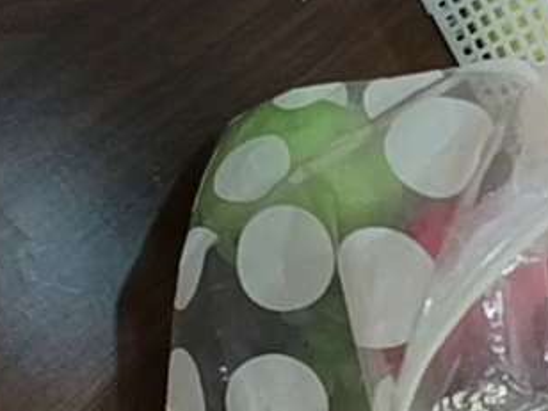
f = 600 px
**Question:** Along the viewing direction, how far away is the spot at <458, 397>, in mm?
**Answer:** About 98 mm.

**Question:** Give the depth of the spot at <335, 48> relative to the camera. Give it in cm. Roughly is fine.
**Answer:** Close to 32 cm.

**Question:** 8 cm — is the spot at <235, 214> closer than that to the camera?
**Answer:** no

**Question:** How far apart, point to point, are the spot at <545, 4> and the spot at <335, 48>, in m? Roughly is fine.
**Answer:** Just about 0.12 m.

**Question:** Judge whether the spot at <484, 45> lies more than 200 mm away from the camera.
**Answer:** yes

